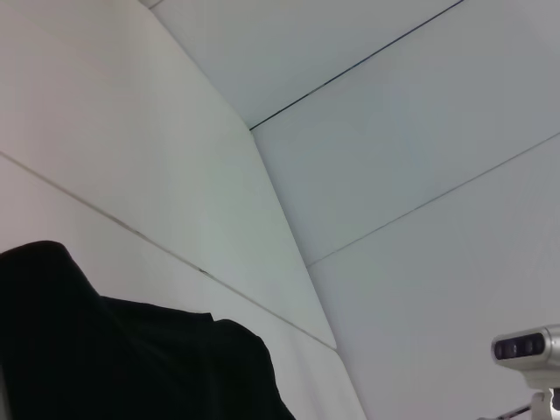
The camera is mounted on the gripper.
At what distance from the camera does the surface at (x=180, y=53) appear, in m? 0.970 m
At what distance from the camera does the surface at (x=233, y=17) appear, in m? 0.993 m
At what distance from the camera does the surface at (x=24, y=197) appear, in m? 0.358 m
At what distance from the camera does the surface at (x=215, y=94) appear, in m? 1.085 m
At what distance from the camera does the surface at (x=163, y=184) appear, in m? 0.590 m
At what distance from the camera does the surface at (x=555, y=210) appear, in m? 0.890 m
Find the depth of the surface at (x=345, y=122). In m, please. 1.138 m
